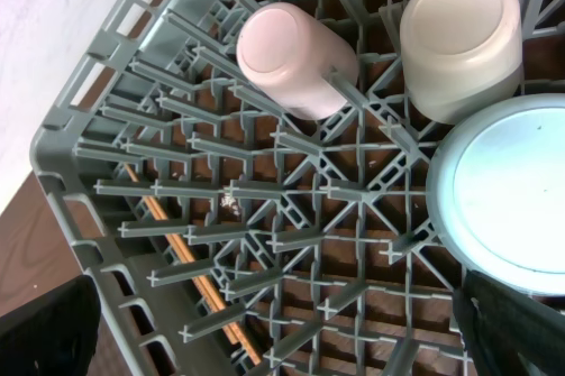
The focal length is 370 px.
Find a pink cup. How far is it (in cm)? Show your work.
Location: (293, 55)
Endpoints: (269, 97), (324, 24)
Apparent span = √((324 − 269)² + (97 − 24)²) = 91 px
True span ≈ 6.2 cm
Distance = focal length × true span / apparent span = 370 × 6.2 / 91 = 25.2 cm
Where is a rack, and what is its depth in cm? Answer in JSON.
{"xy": [83, 129], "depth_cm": 40.7}
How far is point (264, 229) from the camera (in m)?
0.343
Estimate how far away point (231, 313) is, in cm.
32.3
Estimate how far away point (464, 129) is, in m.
0.199
